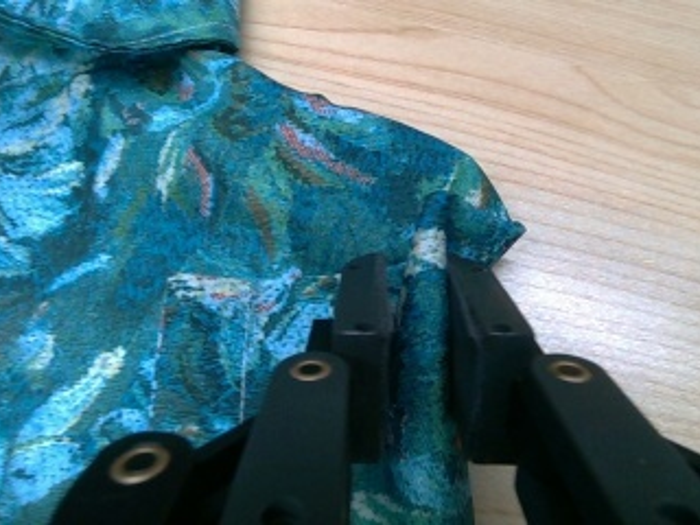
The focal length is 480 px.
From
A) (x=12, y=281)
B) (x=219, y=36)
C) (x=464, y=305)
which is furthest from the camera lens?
(x=219, y=36)

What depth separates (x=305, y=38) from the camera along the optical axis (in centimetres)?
15.0

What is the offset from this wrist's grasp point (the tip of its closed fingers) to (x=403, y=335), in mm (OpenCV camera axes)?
(-4, 7, -26)

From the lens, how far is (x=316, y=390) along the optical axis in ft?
0.214

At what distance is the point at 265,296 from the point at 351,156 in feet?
0.117

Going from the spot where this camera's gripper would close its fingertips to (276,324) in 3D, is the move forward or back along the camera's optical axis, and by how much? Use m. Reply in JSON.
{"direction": "back", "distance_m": 0.021}

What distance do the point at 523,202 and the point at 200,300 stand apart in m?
0.083

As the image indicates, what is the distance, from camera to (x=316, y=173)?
0.104 m

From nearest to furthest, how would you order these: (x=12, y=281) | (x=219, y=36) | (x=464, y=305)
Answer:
1. (x=464, y=305)
2. (x=12, y=281)
3. (x=219, y=36)

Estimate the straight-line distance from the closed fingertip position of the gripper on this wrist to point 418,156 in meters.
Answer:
0.032

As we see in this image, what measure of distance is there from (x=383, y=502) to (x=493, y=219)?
0.056m

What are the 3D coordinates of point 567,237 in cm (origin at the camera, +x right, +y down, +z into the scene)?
(5.5, -0.6, 11.8)

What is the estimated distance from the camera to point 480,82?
138 mm

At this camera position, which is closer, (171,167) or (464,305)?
(464,305)

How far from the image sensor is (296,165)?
10.6cm

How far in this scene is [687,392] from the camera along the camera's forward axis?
0.102m

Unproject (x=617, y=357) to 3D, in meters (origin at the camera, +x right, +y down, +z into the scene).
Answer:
(0.062, 0.022, 0.106)

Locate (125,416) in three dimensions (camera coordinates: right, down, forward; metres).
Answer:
(-0.041, 0.028, 0.088)

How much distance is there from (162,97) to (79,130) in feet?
0.067

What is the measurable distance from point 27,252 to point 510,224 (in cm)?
10.0

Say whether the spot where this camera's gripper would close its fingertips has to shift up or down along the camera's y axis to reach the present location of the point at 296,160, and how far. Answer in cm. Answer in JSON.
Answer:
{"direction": "up", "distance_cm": 2.9}

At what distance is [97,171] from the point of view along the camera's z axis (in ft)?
0.363

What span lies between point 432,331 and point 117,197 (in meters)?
0.074

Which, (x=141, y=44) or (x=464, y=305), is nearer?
(x=464, y=305)

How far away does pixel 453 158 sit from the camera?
0.311ft

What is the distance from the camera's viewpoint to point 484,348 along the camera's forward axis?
0.228 ft
